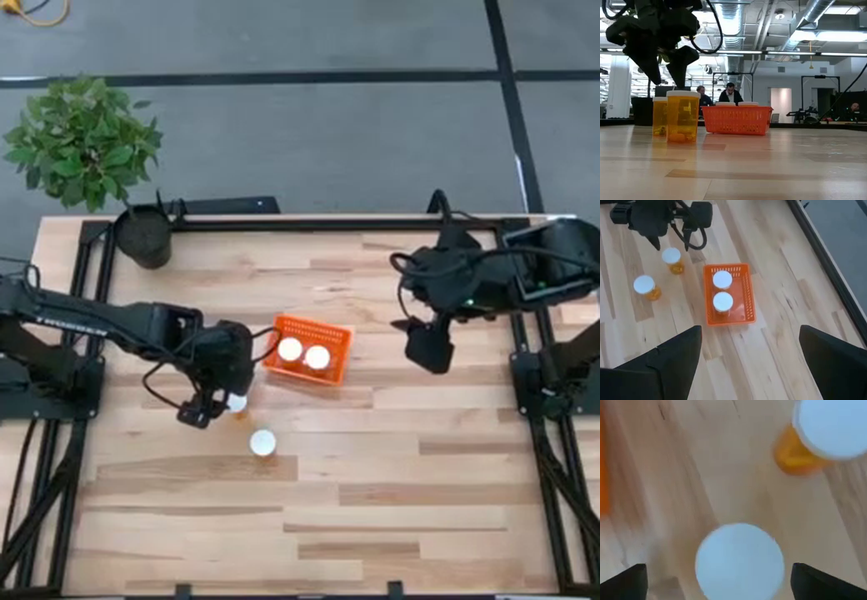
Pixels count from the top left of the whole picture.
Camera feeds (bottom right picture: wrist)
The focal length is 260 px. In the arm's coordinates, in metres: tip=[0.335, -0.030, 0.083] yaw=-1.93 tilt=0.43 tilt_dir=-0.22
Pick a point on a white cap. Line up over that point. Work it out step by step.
White cap: at (741, 567)
Where the gripper would land: (721, 571)
Offset right in the image ~ 0.010 m
Offset up in the image ~ 0.002 m
Image right, in the arm's axes = (cos(yaw), sin(yaw)) = (cos(-1.93), sin(-1.93)) = (-0.352, -0.936)
Image up, in the arm's axes = (-sin(yaw), cos(yaw)) = (0.936, -0.352)
Move = offset right * image right + offset up * image up = 0.010 * (-0.352, -0.936) + 0.002 * (0.936, -0.352) = (-0.002, -0.010) m
New position = tip + move = (0.335, -0.030) + (-0.002, -0.010) = (0.333, -0.040) m
Length of the move = sqrt((-0.002)**2 + (-0.010)**2) = 0.010 m
Lined up already (within 0.02 m)? 0.010 < 0.02, so yes
